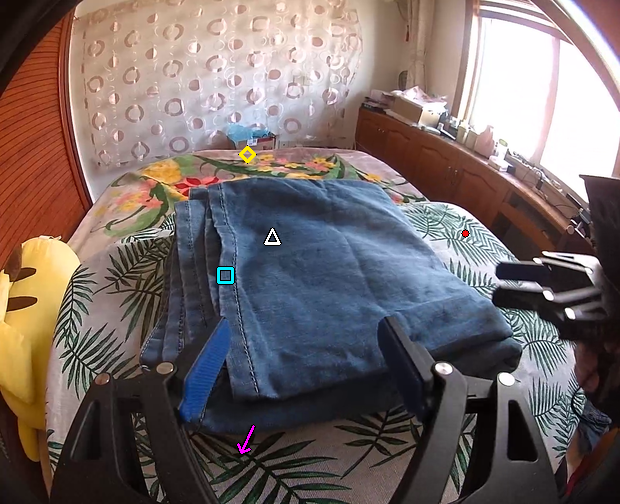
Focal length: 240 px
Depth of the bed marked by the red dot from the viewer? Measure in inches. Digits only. 12.8
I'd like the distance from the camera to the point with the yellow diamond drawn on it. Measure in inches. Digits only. 44.2
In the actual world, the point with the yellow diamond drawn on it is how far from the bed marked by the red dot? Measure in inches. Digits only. 43.2
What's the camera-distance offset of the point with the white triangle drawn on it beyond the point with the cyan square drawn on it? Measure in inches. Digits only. 1.6
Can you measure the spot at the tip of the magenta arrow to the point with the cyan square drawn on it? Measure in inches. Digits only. 5.0
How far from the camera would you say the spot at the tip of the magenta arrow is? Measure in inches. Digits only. 4.4
